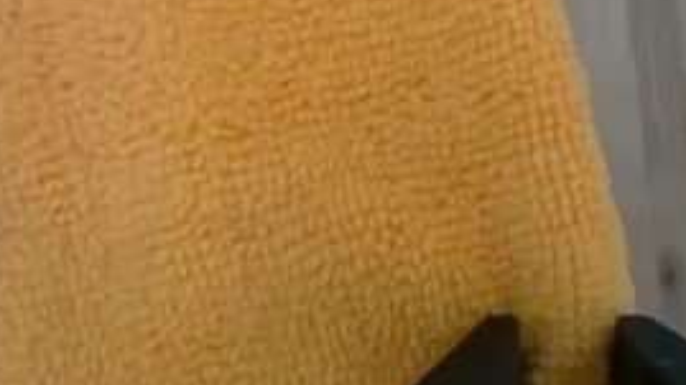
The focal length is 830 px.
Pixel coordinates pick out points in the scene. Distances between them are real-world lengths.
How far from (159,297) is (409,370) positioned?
1.29 inches

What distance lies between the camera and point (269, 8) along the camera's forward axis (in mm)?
107

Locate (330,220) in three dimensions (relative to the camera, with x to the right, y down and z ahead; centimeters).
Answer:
(-0.1, 0.4, 10.6)

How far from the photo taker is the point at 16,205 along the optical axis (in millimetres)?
111

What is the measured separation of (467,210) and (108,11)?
5.1 centimetres

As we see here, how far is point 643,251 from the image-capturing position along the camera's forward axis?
0.10 metres

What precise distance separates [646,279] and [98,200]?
7.1 cm

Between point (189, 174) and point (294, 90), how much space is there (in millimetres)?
17

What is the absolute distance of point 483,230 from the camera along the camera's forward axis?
10.3cm

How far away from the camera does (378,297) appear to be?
10.5cm

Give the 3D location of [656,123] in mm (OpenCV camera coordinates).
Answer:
(41, -9, 104)

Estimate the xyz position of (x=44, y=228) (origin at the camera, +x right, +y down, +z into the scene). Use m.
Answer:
(-0.036, 0.005, 0.110)

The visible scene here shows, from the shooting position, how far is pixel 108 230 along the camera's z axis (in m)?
0.11

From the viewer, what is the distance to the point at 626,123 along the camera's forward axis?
10.4 cm

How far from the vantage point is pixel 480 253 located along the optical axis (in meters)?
0.10

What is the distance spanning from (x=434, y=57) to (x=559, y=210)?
0.082ft

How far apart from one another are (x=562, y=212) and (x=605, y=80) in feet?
0.06

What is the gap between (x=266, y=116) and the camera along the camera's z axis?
0.352 feet
